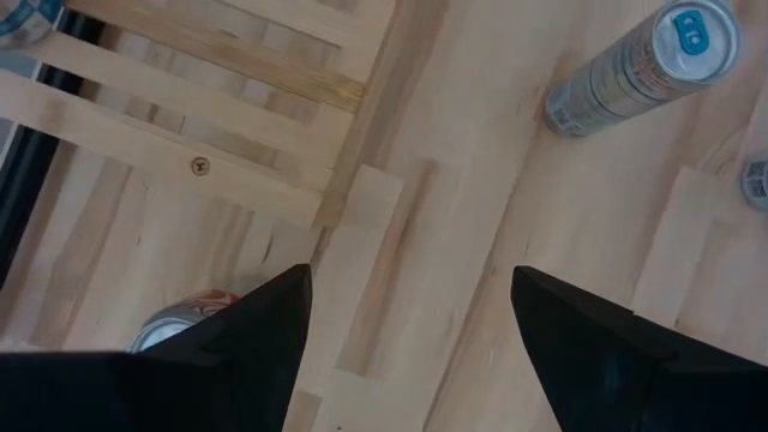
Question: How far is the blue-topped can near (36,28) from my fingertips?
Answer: 19cm

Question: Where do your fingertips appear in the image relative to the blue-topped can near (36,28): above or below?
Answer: below

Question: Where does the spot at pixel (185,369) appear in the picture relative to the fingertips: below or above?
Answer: below

